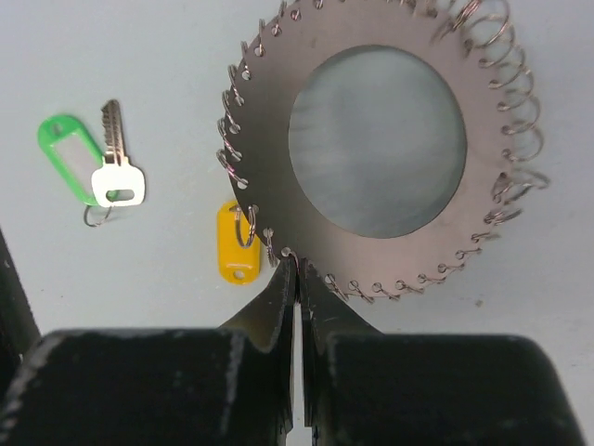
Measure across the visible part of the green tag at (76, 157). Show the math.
Physical size ≈ 2.4 cm
Endpoints: (58, 171), (96, 144)
Apparent size = √((96 - 58)² + (171 - 144)²) = 47 px
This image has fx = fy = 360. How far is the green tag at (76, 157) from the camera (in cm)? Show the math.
Depth = focal length · physical size / apparent size = 360 · 2.4 / 47 = 18.4 cm
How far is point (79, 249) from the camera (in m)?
0.196
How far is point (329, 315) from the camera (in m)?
0.088
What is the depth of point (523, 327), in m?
0.209
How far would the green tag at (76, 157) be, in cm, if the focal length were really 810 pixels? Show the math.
Depth = focal length · physical size / apparent size = 810 · 2.4 / 47 = 41.4 cm
